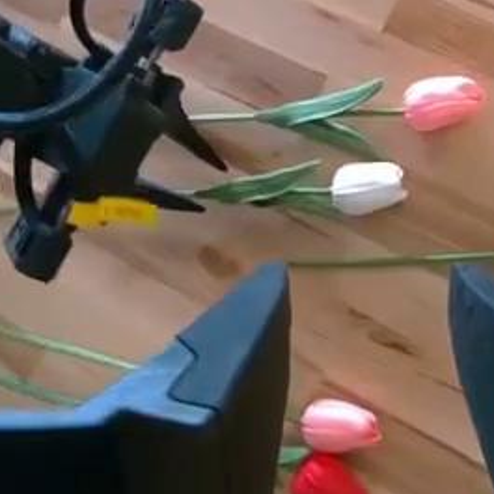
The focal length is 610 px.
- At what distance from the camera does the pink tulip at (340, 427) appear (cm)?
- ~35.7 cm
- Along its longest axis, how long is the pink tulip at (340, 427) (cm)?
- ~4.8 cm
